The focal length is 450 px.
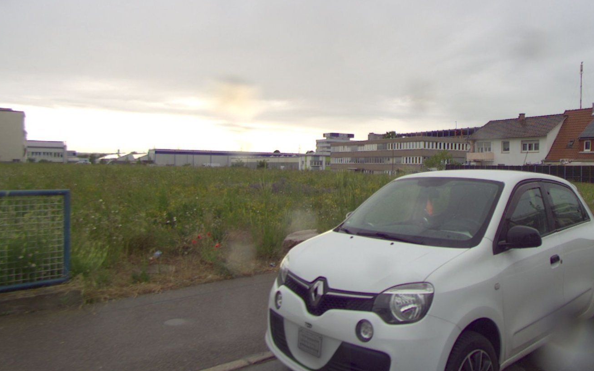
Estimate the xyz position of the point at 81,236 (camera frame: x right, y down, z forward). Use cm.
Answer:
(-309, 70, 688)

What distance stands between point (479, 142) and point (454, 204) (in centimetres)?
5872

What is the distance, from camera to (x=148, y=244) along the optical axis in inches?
292

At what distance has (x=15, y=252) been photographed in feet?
16.6

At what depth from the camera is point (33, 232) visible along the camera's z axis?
5.49m

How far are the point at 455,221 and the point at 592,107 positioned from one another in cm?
5447

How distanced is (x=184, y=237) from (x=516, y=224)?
5.37 meters

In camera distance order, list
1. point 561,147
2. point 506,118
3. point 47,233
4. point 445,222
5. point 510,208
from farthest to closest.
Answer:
point 506,118 → point 561,147 → point 47,233 → point 445,222 → point 510,208

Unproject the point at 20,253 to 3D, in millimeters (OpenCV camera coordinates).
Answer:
(-2894, 685, 5082)

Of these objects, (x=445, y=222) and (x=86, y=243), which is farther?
(x=86, y=243)

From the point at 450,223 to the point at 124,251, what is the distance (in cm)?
495

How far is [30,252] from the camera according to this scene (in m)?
5.23

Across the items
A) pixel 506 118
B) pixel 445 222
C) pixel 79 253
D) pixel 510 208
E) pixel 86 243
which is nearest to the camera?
pixel 510 208

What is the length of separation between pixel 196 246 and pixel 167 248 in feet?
1.52

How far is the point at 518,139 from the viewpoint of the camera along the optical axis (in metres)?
52.3

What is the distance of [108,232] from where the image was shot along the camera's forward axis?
7134 millimetres

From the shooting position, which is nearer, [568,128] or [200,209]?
[200,209]

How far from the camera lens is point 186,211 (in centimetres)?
944

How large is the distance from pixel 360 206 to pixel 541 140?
53.5 metres

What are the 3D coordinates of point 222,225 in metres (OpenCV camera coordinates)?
(-1.34, 0.71, 8.48)

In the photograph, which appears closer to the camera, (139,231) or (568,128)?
(139,231)

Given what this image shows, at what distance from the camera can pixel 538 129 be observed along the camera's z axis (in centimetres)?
5011

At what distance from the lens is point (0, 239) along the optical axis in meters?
5.07
